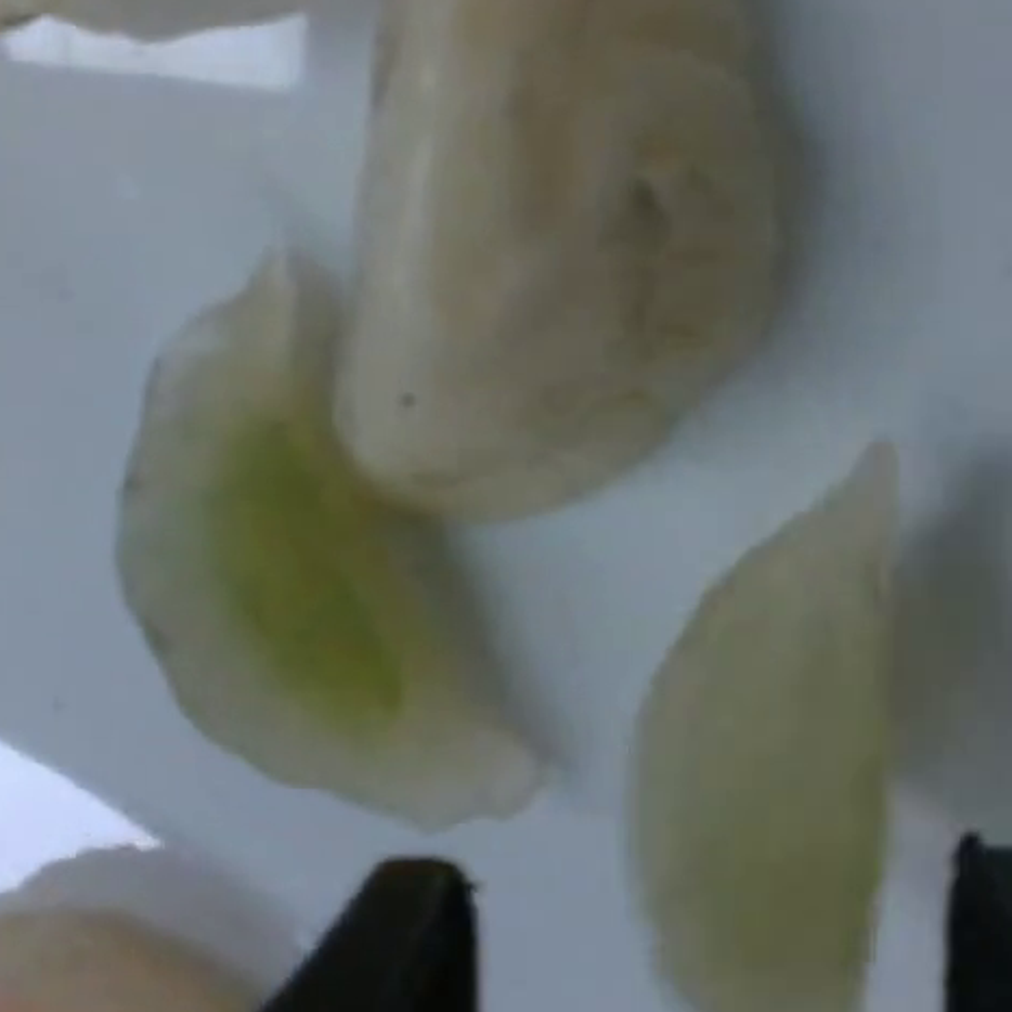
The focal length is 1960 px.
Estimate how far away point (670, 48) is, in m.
0.14
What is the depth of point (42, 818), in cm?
18.2
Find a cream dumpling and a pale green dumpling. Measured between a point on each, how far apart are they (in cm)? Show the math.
Cream dumpling: pixel (564, 157), depth ≈ 14.5 cm
Pale green dumpling: pixel (770, 763), depth ≈ 15.7 cm
Offset across the image ≈ 4.9 cm
Depth offset = 15.7 - 14.5 = 1.2 cm
Distance = √(offset across the image² + depth offset²) = √(4.9² + 1.2²) = 5.0 cm
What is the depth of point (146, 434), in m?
0.16
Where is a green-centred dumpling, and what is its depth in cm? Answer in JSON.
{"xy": [282, 590], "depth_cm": 15.8}
